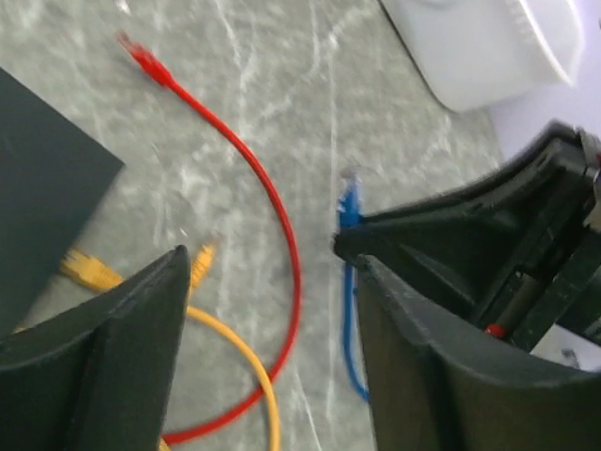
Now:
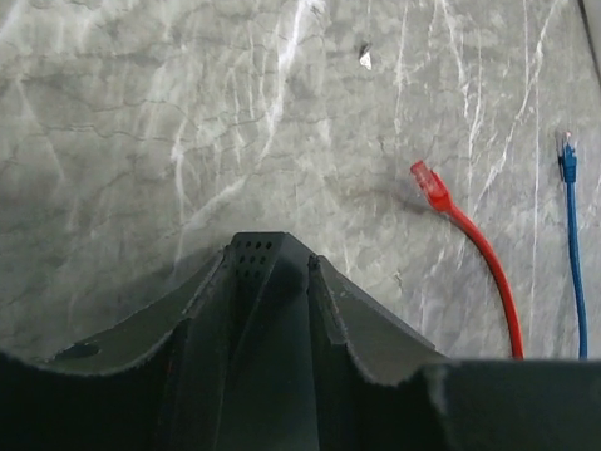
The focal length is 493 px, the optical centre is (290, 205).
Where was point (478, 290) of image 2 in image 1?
[255, 187]
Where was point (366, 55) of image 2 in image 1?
[123, 3]
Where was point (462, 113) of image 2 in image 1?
[231, 60]
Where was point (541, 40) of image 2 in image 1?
[334, 33]
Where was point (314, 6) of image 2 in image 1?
out of view
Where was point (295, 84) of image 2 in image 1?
[51, 5]
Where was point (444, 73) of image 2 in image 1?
[210, 30]
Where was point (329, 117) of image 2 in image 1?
[83, 31]
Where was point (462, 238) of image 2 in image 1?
[233, 143]
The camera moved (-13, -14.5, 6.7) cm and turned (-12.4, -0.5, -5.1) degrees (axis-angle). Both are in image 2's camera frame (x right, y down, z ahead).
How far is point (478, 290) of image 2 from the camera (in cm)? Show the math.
In image 1: (255, 187)
Lens distortion: small
With the camera's turn undone = (255, 187) rotated by (12.4, 0.5, 5.1) degrees = (265, 75)
Shift in y = 75 − 290 = -215 px
Pixels from centre = 75 − 205 = -130 px
Depth = (focal length × move down − pixels from centre × move ahead) ÷ shift = (493 × (-14.5) − (-130) × 6.7) ÷ (-215) = (-7148.5 − (-871)) ÷ (-215) = -6277.5 ÷ (-215) = 29.2 cm
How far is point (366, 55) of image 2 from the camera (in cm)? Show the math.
In image 1: (123, 3)
Lens distortion: small
With the camera's turn undone = (123, 3) rotated by (12.4, 0.5, 5.1) degrees = (133, -152)
Shift in x = 133 − 366 = -233 px
Pixels from centre = 133 − 290 = -157 px
Depth = (focal length × move right − pixels from centre × move ahead) ÷ shift = (493 × (-13) − (-157) × 6.7) ÷ (-233) = (-6409 − (-1051.9)) ÷ (-233) = -5357.1 ÷ (-233) = 23.0 cm
